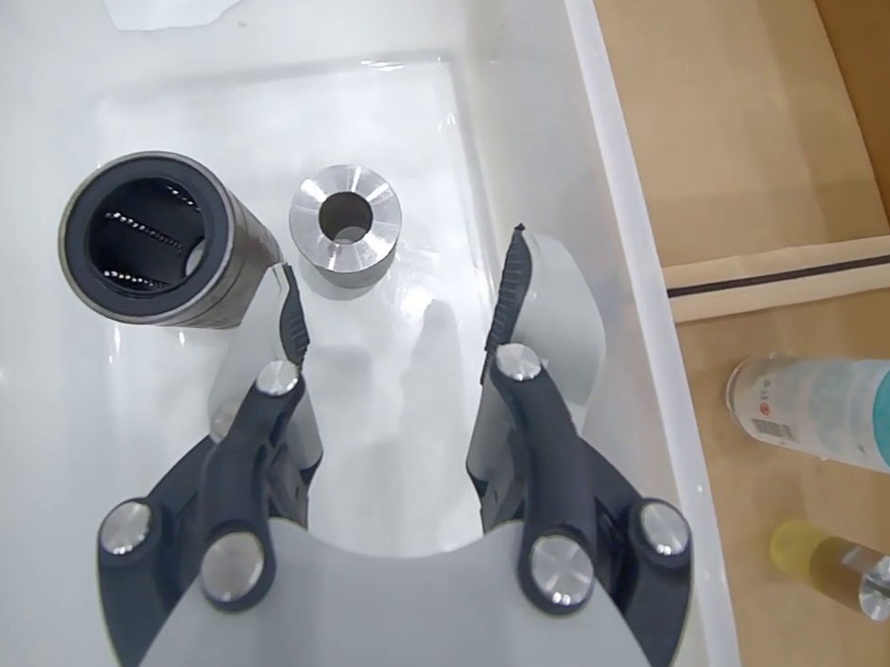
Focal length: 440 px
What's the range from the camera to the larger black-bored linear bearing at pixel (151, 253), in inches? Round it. 6 in
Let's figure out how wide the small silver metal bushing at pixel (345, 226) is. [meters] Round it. 0.04 m
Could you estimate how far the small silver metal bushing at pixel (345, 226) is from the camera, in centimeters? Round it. 16 cm
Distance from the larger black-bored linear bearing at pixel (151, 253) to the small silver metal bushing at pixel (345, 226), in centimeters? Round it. 7 cm
